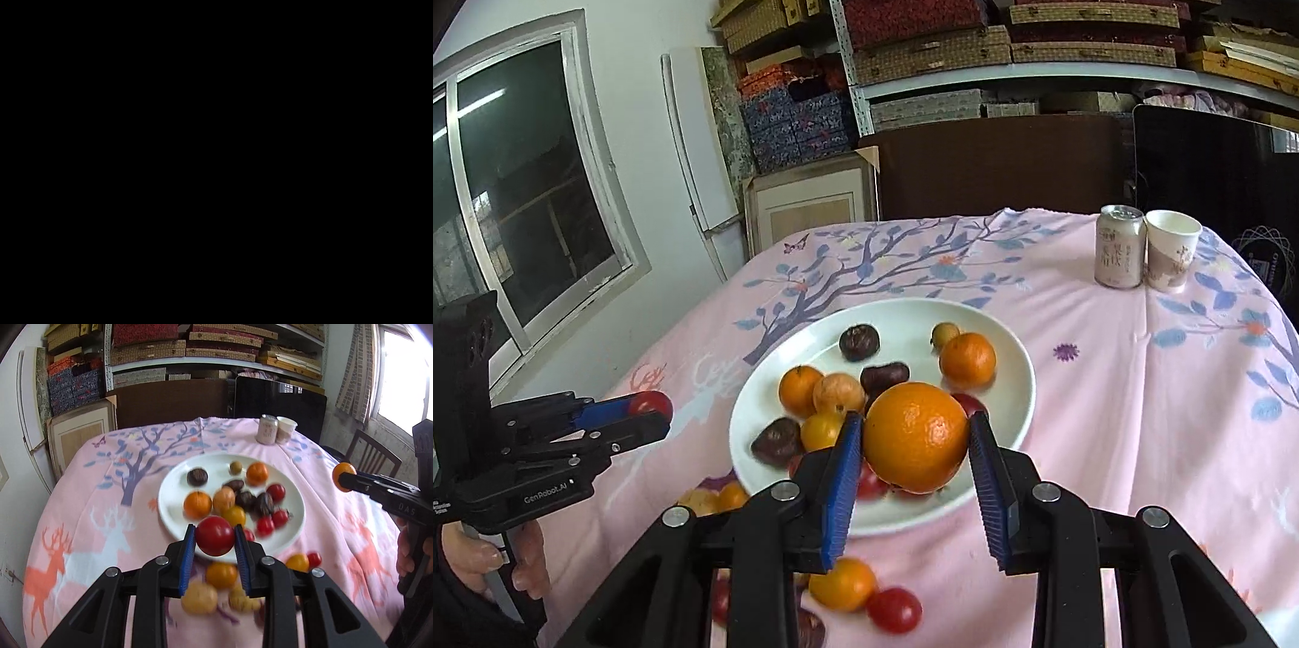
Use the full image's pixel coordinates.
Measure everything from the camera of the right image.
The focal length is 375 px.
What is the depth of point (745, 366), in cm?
40.8
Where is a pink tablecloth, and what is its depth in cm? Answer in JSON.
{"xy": [1187, 400], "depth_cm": 24.8}
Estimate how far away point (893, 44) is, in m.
0.966
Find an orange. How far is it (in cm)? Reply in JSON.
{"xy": [915, 442], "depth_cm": 10.7}
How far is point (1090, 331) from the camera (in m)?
0.353
